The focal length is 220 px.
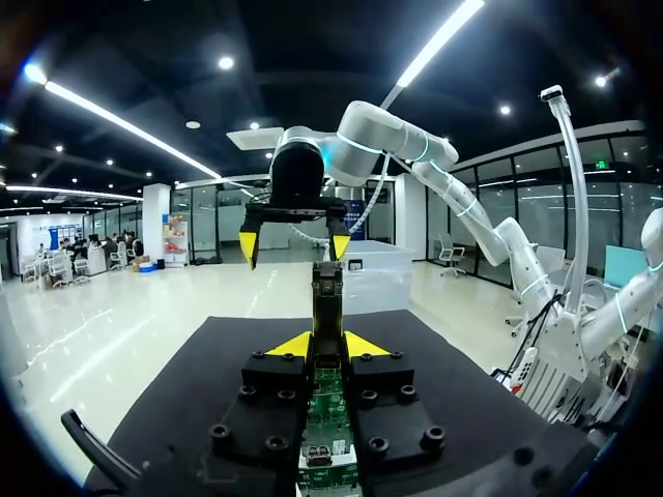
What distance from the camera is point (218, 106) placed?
2.176 metres

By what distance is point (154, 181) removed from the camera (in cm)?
427.6

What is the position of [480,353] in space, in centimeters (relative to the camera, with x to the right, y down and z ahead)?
(130.2, 90.4, 146.5)

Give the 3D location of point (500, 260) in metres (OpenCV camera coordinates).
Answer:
(0.610, 0.030, 0.626)

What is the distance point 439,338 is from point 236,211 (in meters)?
5.758

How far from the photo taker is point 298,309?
265.9 centimetres

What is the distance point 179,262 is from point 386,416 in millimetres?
6276

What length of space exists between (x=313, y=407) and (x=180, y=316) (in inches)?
110.43

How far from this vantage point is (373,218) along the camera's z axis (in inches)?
224.84

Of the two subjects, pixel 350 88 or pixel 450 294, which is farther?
pixel 450 294

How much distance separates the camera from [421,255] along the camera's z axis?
5.618 meters

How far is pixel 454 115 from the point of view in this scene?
8.037 ft

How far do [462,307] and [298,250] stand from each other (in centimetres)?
394.7

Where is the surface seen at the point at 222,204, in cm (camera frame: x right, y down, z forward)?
(-300.9, -128.4, 524.6)

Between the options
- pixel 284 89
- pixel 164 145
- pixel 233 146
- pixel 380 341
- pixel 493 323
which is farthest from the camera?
pixel 233 146

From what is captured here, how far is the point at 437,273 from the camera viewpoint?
462.8 centimetres

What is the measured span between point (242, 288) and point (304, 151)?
11.781ft

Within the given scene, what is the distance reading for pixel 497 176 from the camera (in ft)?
10.601

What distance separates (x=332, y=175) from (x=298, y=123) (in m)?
3.296

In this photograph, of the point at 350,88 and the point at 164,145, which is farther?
the point at 164,145

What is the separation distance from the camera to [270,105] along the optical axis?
7.981 ft

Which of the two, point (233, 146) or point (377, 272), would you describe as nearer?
point (377, 272)

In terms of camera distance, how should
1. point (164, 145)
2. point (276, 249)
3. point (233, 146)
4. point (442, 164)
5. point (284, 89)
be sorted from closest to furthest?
point (442, 164)
point (284, 89)
point (164, 145)
point (233, 146)
point (276, 249)
